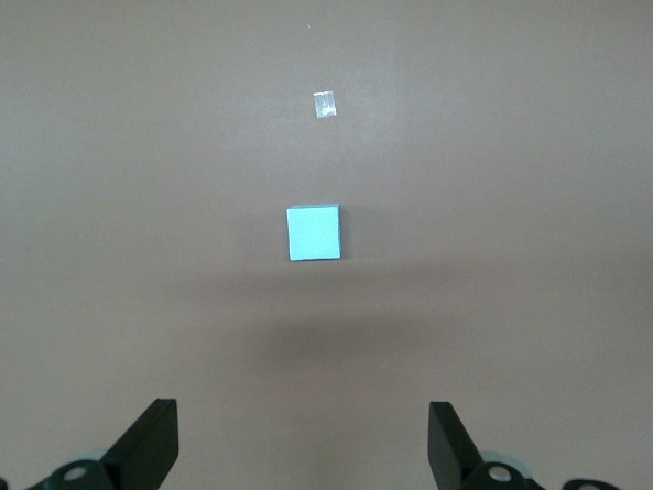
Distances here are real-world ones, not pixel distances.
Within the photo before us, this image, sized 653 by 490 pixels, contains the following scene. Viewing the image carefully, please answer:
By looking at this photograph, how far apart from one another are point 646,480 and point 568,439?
5.01 inches

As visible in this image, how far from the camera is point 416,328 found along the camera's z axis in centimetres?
56.1

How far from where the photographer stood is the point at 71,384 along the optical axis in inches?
23.11

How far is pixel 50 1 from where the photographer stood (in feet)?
1.67

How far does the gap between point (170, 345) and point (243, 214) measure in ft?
0.68

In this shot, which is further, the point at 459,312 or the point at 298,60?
the point at 459,312

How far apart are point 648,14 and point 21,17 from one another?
0.74m

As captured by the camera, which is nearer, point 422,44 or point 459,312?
point 422,44

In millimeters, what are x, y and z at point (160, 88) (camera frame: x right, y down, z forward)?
(-203, -191, 522)

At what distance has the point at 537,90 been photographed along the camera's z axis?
1.674 ft

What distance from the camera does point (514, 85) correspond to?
1.673ft

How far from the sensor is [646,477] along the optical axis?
58.4 cm

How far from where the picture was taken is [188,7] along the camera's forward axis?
507mm

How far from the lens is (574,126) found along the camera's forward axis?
51.5cm

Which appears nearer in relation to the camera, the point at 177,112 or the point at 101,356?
the point at 177,112

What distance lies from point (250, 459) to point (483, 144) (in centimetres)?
52.8

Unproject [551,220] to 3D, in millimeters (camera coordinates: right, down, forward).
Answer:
(284, -31, 534)

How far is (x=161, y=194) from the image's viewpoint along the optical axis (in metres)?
0.54

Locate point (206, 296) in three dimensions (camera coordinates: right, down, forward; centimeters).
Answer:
(-15.8, 6.8, 56.3)

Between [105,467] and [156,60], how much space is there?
51.5 cm

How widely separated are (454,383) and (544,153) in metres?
0.32
